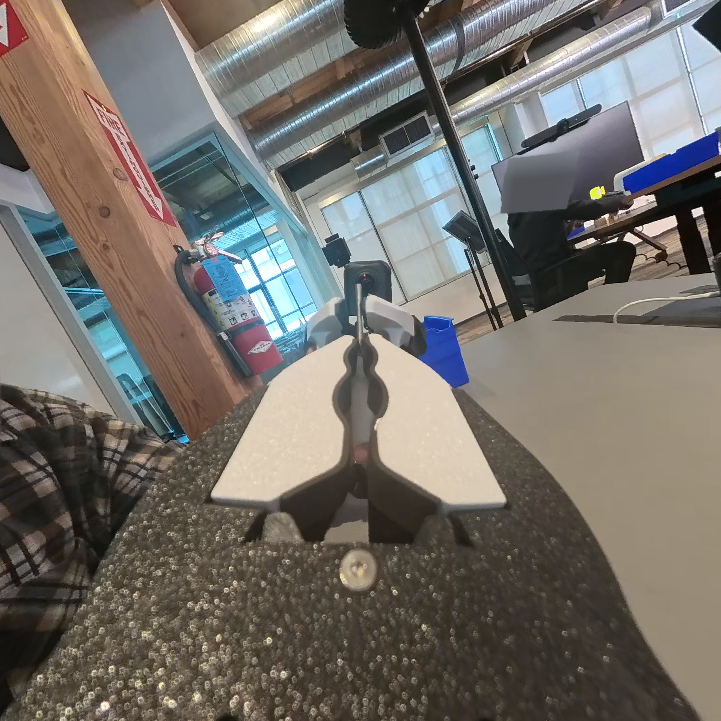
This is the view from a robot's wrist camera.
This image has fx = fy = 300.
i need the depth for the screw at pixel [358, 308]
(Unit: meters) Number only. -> 0.15
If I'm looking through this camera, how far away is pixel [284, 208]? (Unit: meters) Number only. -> 3.59
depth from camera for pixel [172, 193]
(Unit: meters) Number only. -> 3.57
